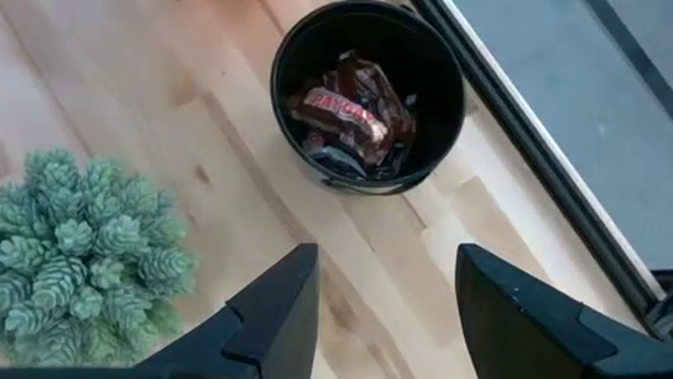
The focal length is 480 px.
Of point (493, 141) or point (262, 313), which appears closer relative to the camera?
point (262, 313)

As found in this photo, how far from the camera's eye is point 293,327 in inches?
3.02

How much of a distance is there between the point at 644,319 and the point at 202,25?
1.676 feet

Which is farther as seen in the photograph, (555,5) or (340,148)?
(555,5)

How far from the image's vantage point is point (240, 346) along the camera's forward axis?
6.4cm

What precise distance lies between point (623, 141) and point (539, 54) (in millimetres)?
381

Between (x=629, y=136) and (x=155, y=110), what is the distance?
150.2 centimetres

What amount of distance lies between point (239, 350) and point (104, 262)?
0.259 m

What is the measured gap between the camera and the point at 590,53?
1517mm

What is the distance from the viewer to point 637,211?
55.37 inches

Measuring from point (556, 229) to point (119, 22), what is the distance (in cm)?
46.7

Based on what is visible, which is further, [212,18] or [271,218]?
[212,18]

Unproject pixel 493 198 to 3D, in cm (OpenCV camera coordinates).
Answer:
(15.5, 0.9, 46.3)

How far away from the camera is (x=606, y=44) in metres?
1.534

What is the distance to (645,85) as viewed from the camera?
152.0cm

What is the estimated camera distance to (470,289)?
0.093 metres

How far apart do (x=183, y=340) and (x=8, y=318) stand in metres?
0.255

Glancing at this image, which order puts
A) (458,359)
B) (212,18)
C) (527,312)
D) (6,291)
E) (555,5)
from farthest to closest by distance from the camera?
(555,5) > (212,18) > (458,359) > (6,291) > (527,312)

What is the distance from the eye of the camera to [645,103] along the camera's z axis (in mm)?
1503

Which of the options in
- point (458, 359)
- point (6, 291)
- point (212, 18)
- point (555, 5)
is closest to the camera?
point (6, 291)

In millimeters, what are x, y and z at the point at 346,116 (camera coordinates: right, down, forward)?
(8, -58, 380)

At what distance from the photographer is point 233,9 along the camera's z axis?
1.554ft

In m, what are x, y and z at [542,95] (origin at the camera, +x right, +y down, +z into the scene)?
(0.639, -0.291, 1.451)
